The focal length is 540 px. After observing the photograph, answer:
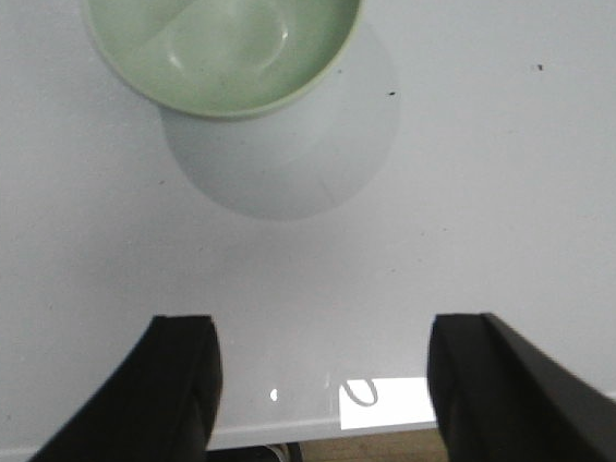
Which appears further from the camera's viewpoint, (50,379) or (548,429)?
(50,379)

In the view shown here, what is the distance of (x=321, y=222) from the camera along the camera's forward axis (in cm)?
30.2

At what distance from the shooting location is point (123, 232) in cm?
30.0

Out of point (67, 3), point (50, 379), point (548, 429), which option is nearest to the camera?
point (548, 429)

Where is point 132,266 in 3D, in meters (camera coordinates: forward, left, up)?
(0.298, 0.097, -0.019)

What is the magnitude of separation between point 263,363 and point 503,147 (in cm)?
18.3

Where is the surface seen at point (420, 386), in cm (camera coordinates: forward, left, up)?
(29.4, -6.1, -8.4)

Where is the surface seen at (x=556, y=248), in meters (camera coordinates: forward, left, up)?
(0.304, -0.140, -0.010)

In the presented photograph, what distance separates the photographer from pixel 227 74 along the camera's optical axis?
0.305 metres

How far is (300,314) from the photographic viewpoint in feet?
0.975

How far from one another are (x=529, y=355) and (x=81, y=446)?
71 millimetres

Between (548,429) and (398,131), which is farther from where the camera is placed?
(398,131)

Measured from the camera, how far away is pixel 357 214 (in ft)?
0.995

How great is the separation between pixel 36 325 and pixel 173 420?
0.248 metres

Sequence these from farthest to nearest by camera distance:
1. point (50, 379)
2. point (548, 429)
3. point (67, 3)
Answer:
point (67, 3), point (50, 379), point (548, 429)

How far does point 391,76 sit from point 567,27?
0.111m

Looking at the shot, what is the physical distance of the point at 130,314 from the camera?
296 millimetres

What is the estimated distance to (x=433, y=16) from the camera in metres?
0.318

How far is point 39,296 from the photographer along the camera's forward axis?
0.967ft

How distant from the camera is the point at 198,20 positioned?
310 mm

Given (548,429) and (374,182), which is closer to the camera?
(548,429)

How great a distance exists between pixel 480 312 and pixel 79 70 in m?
0.265

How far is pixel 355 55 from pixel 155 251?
0.531 feet
